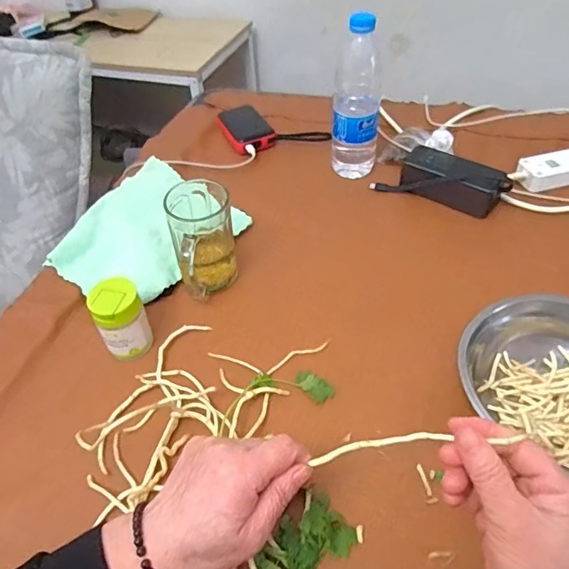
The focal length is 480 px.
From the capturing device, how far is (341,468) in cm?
43.7

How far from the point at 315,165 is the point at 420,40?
601 mm

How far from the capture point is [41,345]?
20.33 inches

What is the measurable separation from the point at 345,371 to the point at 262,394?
0.091 meters

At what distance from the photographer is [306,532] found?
0.394 m

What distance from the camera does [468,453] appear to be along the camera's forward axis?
1.019 feet

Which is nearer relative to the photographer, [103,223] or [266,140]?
[103,223]

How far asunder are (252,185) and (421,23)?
70.1cm

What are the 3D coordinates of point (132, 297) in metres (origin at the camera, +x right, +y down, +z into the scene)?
(-0.151, 0.012, 0.474)

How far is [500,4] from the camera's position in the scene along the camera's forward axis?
1.054 meters

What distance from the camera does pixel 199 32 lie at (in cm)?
111.3

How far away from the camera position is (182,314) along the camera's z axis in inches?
21.68

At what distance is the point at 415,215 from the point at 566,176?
210mm

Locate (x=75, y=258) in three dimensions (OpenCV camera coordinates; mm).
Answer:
(-265, -33, 599)

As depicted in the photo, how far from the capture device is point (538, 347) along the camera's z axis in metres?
0.494

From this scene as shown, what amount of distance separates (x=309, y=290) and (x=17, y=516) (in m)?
0.380

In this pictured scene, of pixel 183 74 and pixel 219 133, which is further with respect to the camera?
pixel 183 74

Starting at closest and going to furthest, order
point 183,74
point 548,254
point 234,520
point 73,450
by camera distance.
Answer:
point 234,520, point 73,450, point 548,254, point 183,74

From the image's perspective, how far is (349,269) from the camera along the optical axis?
2.103 ft

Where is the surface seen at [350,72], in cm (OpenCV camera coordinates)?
(8.6, -27.8, 62.1)

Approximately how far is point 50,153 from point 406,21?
83.4cm

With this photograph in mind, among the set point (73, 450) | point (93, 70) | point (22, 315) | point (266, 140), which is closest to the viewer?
point (73, 450)

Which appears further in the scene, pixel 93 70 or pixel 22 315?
pixel 93 70
